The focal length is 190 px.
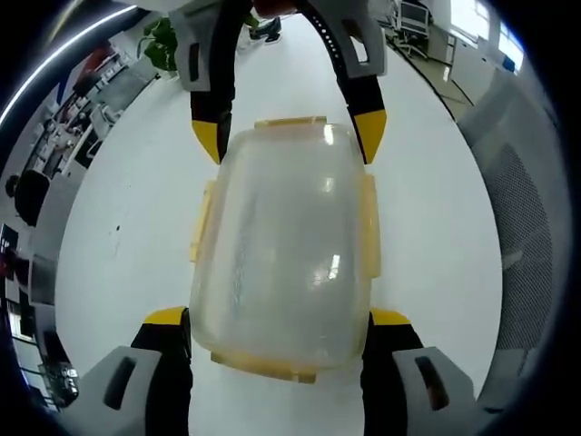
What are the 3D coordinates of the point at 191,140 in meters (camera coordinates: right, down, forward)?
(-0.167, -0.141, 0.289)

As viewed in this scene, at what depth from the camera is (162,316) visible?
0.262ft

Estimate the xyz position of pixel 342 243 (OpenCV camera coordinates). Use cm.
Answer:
(3.8, 1.6, 12.6)

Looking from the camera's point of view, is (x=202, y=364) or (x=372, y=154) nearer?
(x=372, y=154)

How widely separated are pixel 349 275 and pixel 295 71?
1.332 ft

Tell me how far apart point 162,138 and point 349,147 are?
0.387 metres

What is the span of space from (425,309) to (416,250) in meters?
0.059

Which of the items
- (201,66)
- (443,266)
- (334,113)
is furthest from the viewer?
(334,113)

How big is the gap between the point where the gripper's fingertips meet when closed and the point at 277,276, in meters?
0.013

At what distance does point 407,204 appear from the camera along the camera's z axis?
6.75 inches

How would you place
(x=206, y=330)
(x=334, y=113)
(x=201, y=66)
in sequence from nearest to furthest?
(x=201, y=66)
(x=206, y=330)
(x=334, y=113)

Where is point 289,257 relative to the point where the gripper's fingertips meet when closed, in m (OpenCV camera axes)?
(0.005, -0.025, 0.007)

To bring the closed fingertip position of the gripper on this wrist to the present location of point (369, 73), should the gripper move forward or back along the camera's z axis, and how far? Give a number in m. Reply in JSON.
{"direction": "back", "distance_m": 0.052}

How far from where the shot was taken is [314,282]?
0.120m

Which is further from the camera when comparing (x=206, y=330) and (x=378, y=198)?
(x=378, y=198)

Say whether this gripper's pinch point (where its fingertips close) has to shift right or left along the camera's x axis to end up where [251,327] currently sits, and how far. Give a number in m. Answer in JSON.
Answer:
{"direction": "left", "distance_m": 0.021}

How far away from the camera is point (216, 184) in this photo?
0.483 feet

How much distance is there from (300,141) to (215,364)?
9.28 inches

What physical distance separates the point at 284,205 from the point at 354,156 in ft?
0.233

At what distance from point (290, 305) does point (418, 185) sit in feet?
0.599

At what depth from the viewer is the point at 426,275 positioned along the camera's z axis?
5.57 inches

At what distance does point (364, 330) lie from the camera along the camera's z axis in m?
0.094

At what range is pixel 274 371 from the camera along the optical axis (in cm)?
8.8

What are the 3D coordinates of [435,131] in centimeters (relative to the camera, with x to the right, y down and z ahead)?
(22.1, -13.1, 19.7)

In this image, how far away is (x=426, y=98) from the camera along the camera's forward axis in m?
0.225

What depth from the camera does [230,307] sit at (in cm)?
12.1

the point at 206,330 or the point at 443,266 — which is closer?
the point at 206,330
